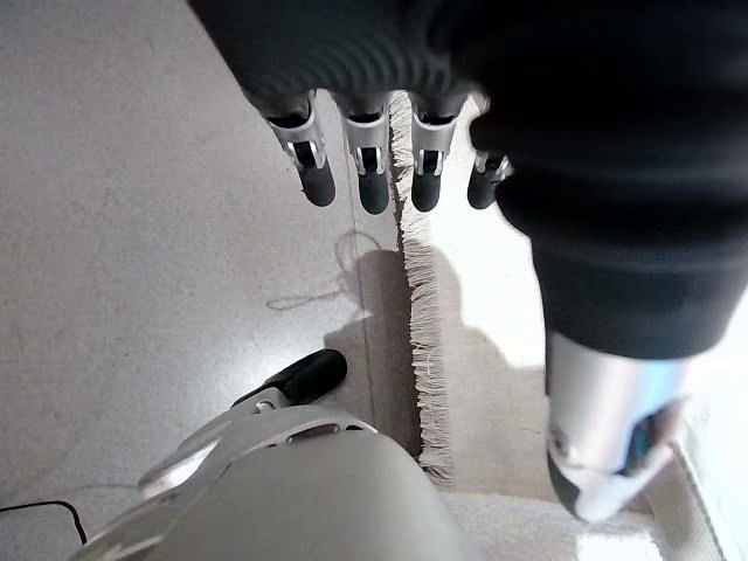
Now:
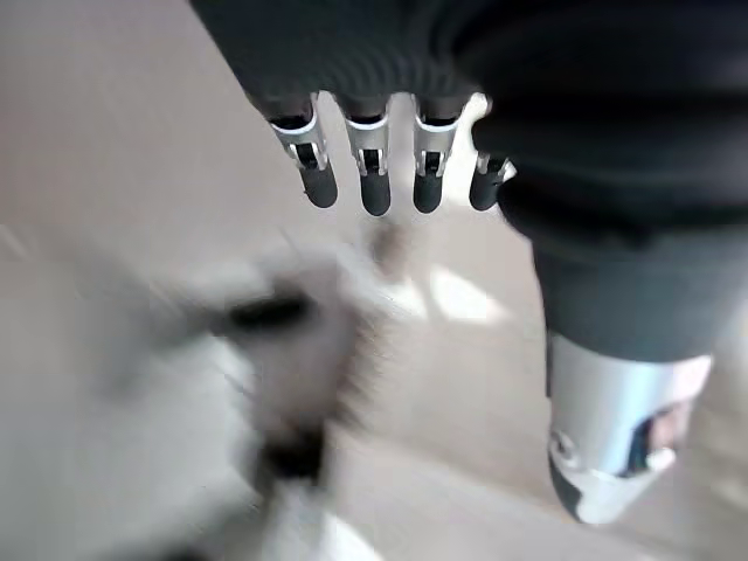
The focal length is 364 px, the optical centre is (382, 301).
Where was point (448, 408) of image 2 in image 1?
[511, 442]
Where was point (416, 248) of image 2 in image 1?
[440, 296]
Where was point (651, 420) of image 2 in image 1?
on the gripper
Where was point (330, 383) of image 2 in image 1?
hidden
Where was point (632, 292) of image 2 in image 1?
on the gripper
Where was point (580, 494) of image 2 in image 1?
on the gripper
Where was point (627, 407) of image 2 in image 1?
on the gripper
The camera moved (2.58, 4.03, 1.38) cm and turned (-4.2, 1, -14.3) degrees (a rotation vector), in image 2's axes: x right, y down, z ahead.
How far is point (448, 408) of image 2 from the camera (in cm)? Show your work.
Same point in image 1: (511, 442)
Lens distortion: small
Corrected for the turn = (511, 442) rotated by (4.2, -1, 14.3) degrees = (466, 437)
Shift in y = 437 − 408 = 29 px
Pixels from centre = 437 − 301 = 136 px
Depth = (focal length × move down − pixels from centre × move ahead) / shift = (364 × 4.03 − 136 × 1.38) / 29 = (1466.92 − 187.68) / 29 = 1279.24 / 29 = 44.1 cm
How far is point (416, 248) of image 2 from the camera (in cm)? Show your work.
Same point in image 1: (440, 296)
Lens distortion: small
Corrected for the turn = (440, 296) rotated by (4.2, -1, 14.3) degrees = (436, 283)
Shift in y = 283 − 248 = 35 px
Pixels from centre = 283 − 301 = -18 px
Depth = (focal length × move down − pixels from centre × move ahead) / shift = (364 × 4.03 − (-18) × 1.38) / 35 = (1466.92 − (-24.84)) / 35 = 1491.76 / 35 = 42.6 cm
